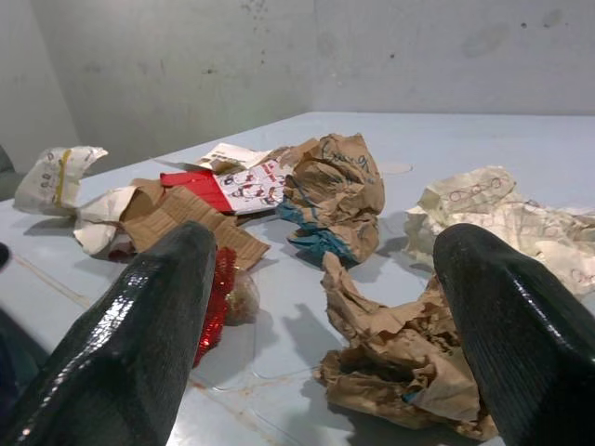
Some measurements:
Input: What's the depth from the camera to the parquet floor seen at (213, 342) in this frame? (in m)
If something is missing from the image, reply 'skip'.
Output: skip
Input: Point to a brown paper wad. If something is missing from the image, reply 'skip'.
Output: (400, 357)
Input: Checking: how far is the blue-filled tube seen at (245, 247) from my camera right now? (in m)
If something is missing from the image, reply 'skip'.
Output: skip
